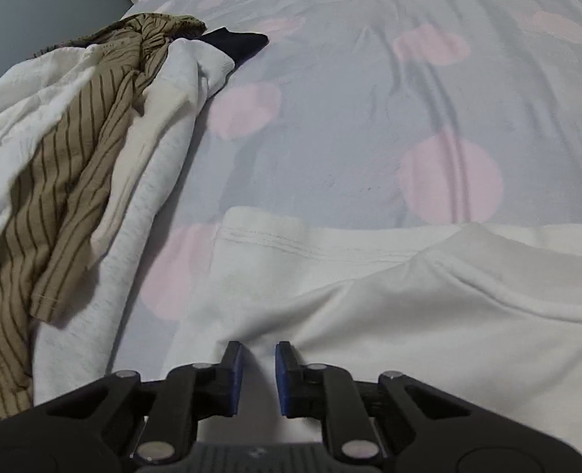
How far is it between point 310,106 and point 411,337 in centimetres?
19.8

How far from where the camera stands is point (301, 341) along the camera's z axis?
0.457 feet

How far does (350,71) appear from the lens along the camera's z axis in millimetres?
270

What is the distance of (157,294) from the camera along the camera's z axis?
0.721 feet

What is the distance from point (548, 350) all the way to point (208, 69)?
0.342 m

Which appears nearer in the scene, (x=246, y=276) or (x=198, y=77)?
(x=246, y=276)

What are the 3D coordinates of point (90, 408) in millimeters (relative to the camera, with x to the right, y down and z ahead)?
(-51, 43, 70)

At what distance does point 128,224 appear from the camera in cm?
22.0

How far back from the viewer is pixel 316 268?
163mm

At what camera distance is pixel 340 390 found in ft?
0.280

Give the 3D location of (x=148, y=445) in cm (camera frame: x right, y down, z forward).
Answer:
(-2.8, 4.1, 5.6)

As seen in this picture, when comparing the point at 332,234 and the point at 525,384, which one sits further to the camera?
the point at 332,234

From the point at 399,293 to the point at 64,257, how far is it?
19.9 cm

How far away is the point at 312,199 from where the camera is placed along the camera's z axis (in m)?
0.217

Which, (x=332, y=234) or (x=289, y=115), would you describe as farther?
(x=289, y=115)

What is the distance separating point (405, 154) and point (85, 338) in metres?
0.239

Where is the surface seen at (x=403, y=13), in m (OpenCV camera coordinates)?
(0.122, -0.237, 0.301)

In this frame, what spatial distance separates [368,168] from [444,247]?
0.321 ft

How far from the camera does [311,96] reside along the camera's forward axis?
26.9 cm

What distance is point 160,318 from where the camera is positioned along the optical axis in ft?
0.688

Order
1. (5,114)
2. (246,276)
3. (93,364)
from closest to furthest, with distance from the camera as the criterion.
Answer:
(246,276), (93,364), (5,114)

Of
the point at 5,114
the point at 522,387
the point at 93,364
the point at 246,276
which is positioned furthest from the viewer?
the point at 5,114

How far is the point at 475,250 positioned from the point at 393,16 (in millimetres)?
298
